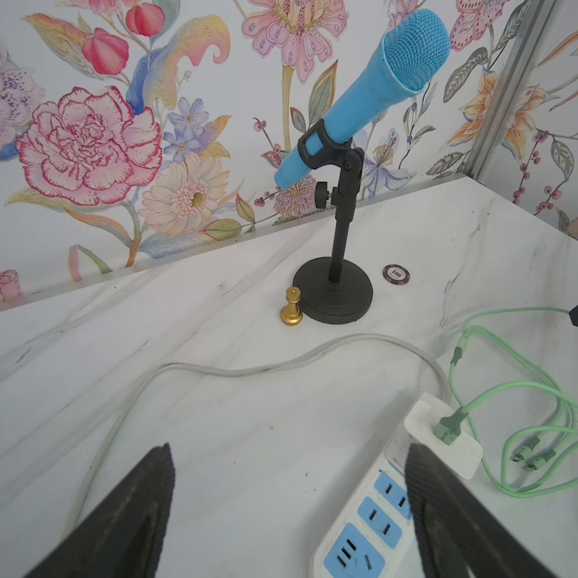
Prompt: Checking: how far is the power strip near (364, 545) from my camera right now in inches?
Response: roughly 9.5 in

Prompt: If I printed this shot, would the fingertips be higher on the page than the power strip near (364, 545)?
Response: yes

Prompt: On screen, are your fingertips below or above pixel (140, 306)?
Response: below

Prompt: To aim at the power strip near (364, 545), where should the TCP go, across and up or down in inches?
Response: 2.1 in to the right and 7.3 in down

